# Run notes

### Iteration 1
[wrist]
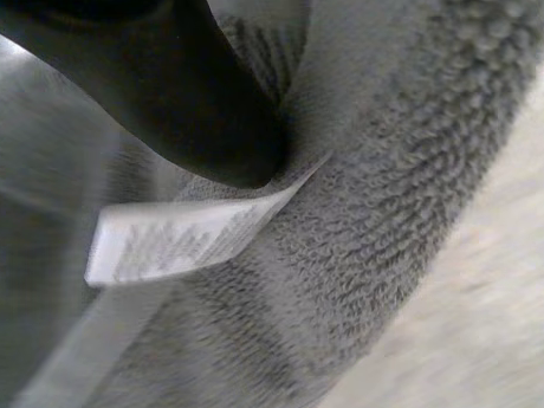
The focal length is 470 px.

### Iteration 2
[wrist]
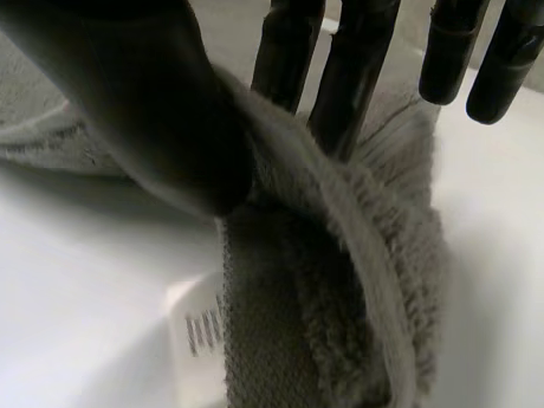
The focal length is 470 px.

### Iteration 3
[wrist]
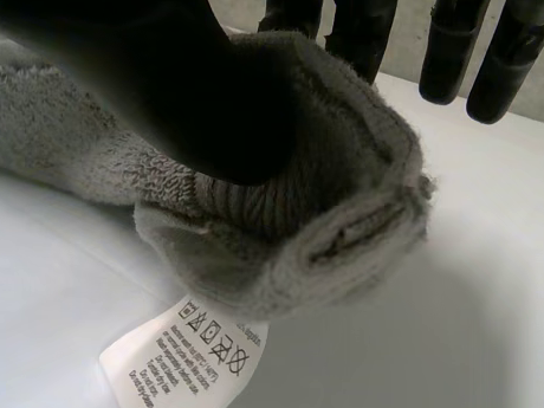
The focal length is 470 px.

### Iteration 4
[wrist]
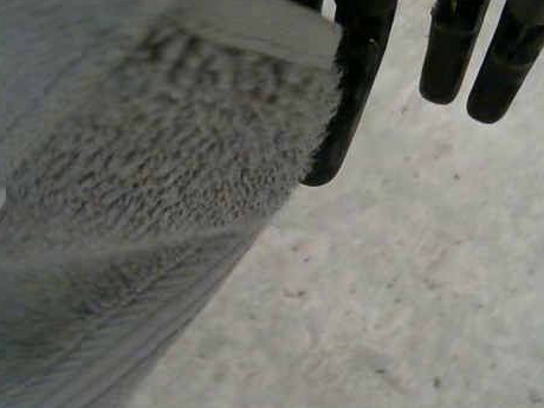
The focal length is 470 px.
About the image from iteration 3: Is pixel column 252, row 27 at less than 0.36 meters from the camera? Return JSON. {"estimate": false}
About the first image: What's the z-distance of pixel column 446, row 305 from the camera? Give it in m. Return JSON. {"estimate_m": 0.519}
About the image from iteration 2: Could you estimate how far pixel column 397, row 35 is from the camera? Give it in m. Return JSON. {"estimate_m": 0.647}
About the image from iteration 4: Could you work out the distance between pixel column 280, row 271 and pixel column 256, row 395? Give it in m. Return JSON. {"estimate_m": 0.145}
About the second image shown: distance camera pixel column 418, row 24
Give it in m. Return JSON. {"estimate_m": 0.624}
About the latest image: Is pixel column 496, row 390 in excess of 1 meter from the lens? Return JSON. {"estimate": false}
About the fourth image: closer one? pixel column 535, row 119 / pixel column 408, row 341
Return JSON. {"estimate": "pixel column 408, row 341"}
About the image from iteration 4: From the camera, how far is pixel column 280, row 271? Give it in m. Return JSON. {"estimate_m": 0.568}
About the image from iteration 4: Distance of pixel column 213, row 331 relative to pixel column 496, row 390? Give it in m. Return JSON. {"estimate_m": 0.325}
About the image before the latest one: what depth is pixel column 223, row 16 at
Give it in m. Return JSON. {"estimate_m": 0.769}
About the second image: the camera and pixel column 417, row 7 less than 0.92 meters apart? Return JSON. {"estimate": true}
